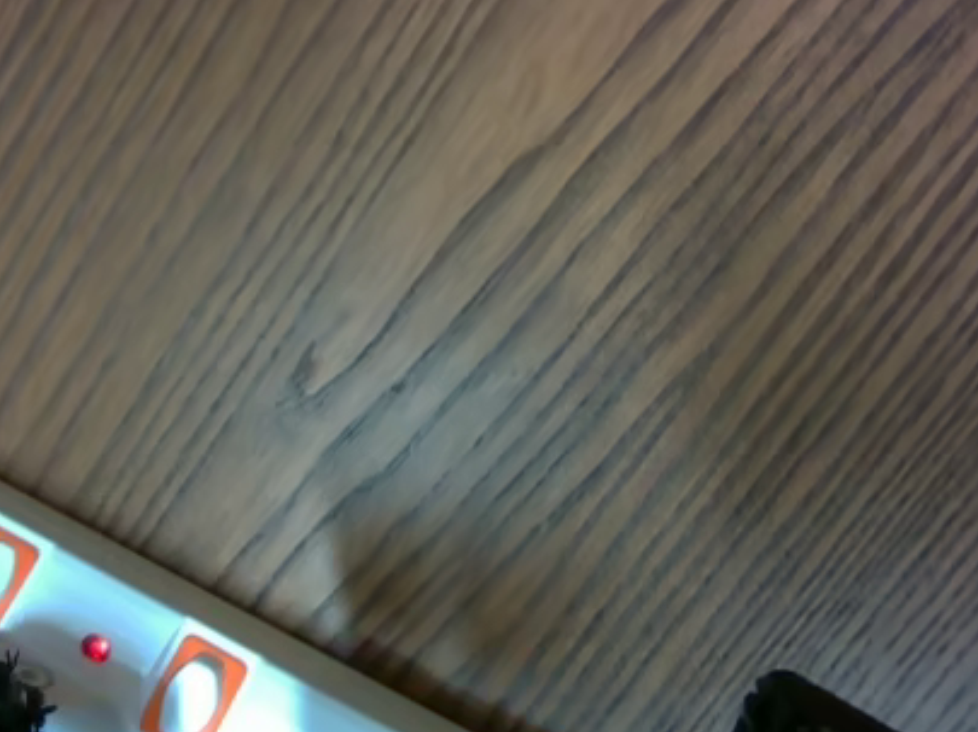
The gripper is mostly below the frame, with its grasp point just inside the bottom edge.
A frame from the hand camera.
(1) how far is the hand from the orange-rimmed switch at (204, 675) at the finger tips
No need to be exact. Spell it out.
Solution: eight centimetres
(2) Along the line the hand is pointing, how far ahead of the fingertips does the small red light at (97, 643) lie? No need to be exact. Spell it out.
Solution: six centimetres
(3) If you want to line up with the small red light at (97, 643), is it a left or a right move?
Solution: left
